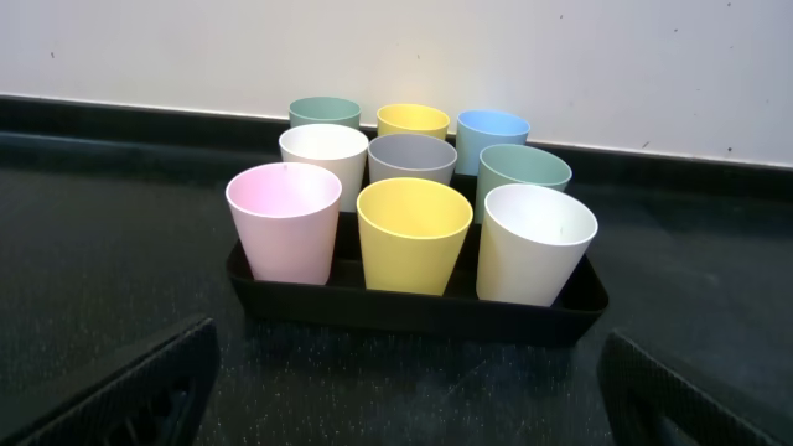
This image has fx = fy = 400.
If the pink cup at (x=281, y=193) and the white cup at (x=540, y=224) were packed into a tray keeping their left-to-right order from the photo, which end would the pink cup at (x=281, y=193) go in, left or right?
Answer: left
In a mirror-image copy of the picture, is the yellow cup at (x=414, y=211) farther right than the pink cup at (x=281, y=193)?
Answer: no
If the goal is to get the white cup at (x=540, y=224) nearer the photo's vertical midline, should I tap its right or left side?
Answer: right
